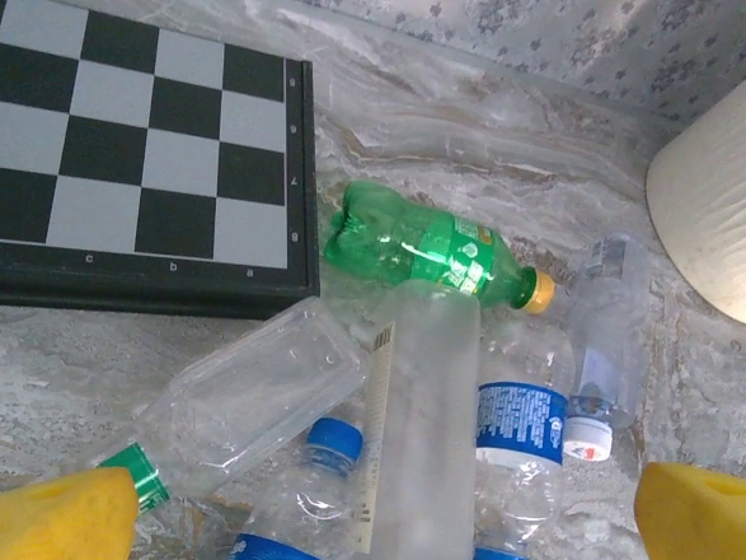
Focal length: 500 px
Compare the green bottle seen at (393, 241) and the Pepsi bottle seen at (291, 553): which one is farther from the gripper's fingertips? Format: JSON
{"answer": "green bottle"}
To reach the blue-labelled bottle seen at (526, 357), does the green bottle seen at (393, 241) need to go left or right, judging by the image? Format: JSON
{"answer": "right"}
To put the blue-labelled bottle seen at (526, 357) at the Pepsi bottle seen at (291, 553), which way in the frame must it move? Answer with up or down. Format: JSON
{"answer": "down"}
